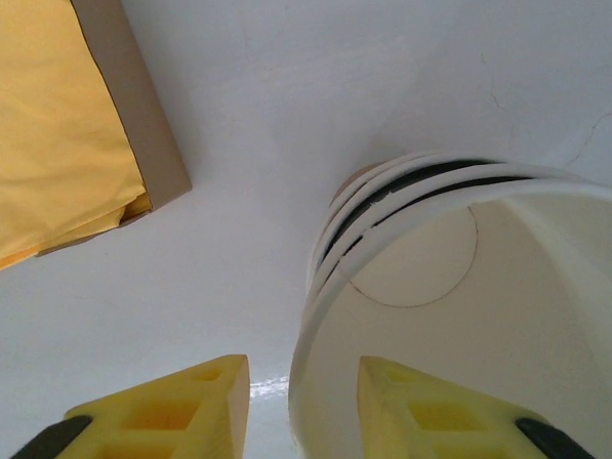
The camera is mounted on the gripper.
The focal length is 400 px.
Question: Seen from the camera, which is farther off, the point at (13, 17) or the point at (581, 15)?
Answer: The point at (581, 15)

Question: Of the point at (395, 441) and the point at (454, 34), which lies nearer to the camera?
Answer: The point at (395, 441)

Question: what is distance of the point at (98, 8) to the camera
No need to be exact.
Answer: 17 cm

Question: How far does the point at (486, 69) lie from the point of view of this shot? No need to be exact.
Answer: 20 cm

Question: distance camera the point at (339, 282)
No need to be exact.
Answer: 8 cm

